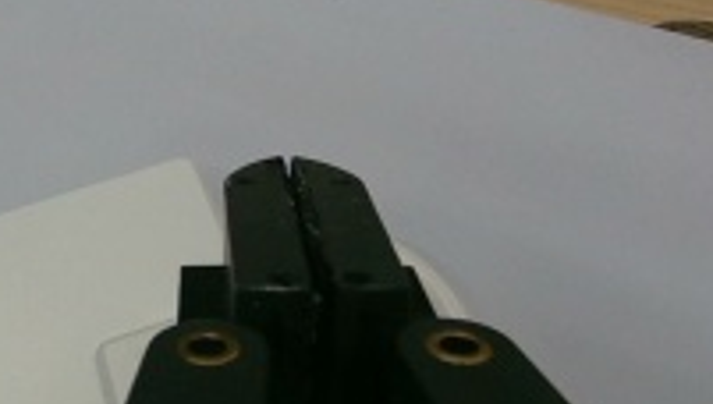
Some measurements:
Tell me the distance from the camera to the surface at column 239, row 395. Answer in meters. Round it. 0.06
Tell me the distance from the camera to the surface at column 399, row 189. Answer in meters. Round it. 0.21
Tell me the distance from the camera to the surface at column 583, row 380. Answer in meters. Round it. 0.17
